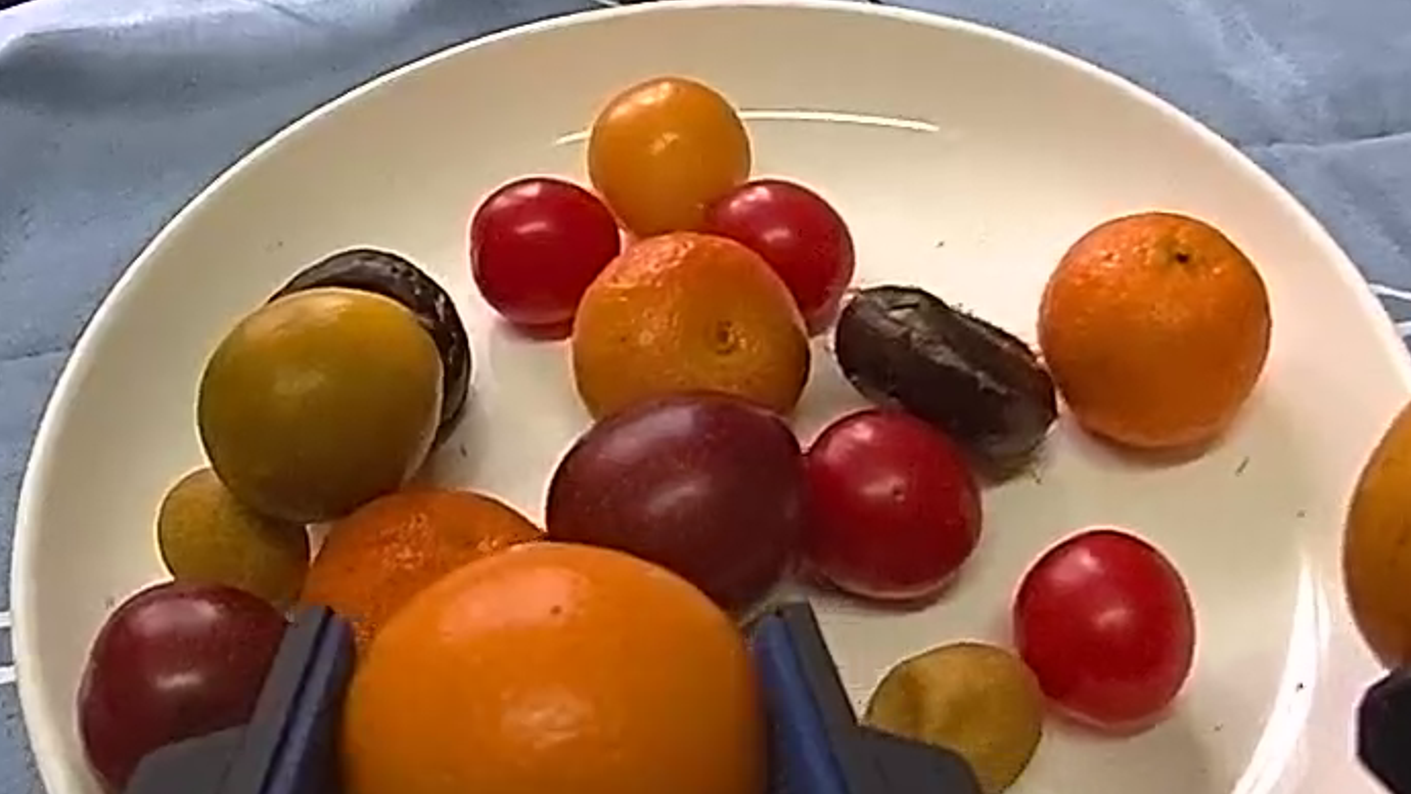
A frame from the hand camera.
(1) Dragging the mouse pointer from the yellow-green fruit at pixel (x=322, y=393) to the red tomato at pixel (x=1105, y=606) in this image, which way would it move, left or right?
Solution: right
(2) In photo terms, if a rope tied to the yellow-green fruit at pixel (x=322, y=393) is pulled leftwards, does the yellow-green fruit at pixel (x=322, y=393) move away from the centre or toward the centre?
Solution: away from the centre
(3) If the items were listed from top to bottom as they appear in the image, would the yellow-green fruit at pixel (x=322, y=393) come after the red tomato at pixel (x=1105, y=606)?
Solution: no
